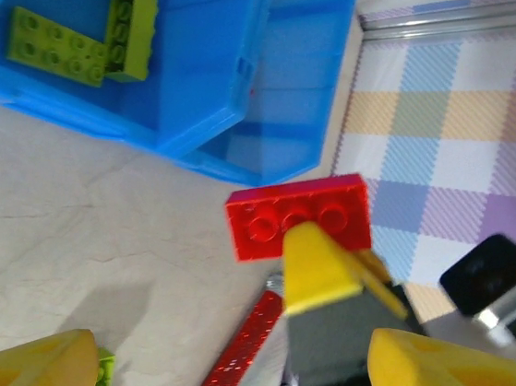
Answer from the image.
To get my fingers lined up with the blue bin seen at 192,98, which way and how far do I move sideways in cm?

Left 2.6 cm.

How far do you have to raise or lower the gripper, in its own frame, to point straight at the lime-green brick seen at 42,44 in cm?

Up 6.8 cm.

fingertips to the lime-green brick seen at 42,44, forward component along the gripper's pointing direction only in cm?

18.9 cm.

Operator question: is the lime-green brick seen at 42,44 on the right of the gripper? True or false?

False.

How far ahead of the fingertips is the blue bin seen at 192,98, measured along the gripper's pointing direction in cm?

19.6 cm.

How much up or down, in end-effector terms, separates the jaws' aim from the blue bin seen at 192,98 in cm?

Up 3.3 cm.

